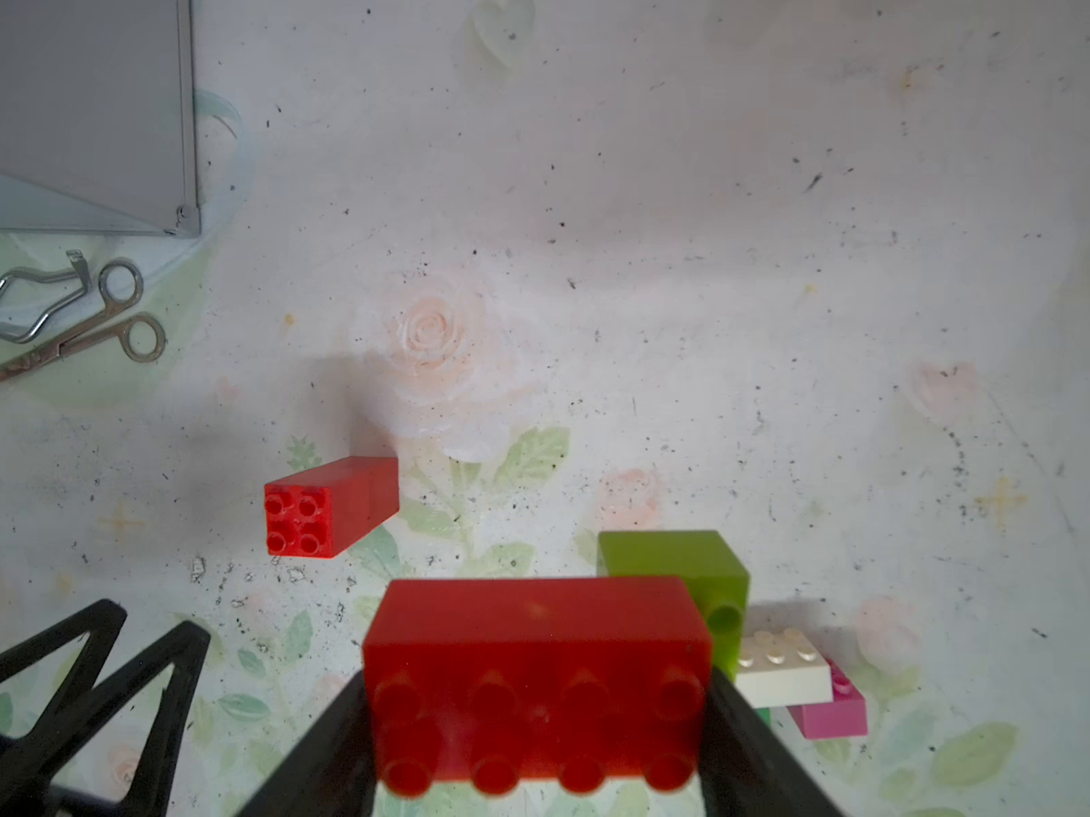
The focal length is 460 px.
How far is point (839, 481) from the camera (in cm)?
25.5
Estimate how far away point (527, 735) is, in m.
0.085
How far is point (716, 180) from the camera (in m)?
0.245
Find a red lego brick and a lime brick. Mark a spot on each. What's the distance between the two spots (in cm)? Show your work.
Red lego brick: pixel (531, 679), depth ≈ 8.3 cm
Lime brick: pixel (689, 554), depth ≈ 11.3 cm
Offset across the image ≈ 4.1 cm
Depth offset = 11.3 - 8.3 = 3.0 cm
Total distance = √(offset across the image² + depth offset²) = √(4.1² + 3.0²) = 5.1 cm
